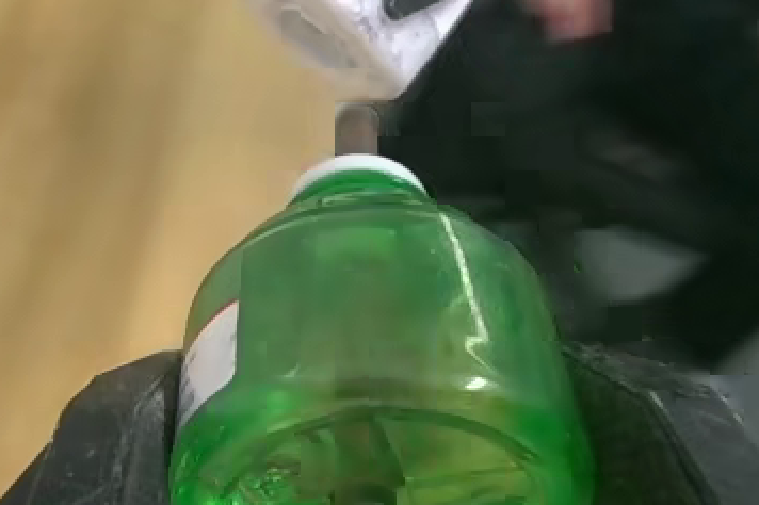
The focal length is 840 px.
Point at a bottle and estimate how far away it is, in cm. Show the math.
Position in the image: (382, 454)
Opposite edges: (185, 362), (575, 406)
Span in pixels = sqrt((575 - 185)**2 + (406 - 362)**2) = 392 px
Physical span ~ 3.9 cm
Distance = focal length * physical span / span in pixels = 840 * 3.9 / 392 = 8.4 cm
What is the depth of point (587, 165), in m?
0.893
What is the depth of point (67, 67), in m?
0.435
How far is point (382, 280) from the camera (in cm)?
8.2
